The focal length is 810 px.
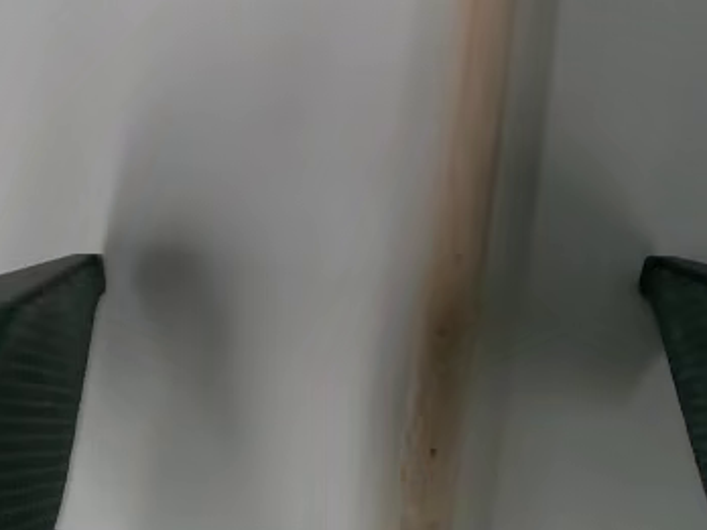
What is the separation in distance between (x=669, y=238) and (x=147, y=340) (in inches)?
2.64

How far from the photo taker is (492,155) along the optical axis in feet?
0.334

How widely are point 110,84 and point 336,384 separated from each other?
0.050m

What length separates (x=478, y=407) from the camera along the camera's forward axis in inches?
3.91

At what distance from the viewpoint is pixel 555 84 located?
0.335 ft

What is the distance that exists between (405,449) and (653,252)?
39 mm

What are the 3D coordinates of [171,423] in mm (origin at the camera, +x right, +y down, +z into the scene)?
(-23, 20, 102)

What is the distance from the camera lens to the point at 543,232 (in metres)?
0.101

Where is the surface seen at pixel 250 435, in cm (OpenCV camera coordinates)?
(-1.3, 2.1, 10.2)

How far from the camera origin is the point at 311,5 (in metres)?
0.104

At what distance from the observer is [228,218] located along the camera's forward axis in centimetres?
10.4

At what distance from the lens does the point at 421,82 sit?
0.338 feet

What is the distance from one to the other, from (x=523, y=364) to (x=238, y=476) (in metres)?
0.038

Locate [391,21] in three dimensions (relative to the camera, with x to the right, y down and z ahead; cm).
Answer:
(0.5, -3.2, 10.3)

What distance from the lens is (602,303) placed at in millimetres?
100

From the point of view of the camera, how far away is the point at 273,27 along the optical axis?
0.343 ft

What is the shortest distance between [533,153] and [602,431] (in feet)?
0.114

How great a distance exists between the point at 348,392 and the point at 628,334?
35 mm
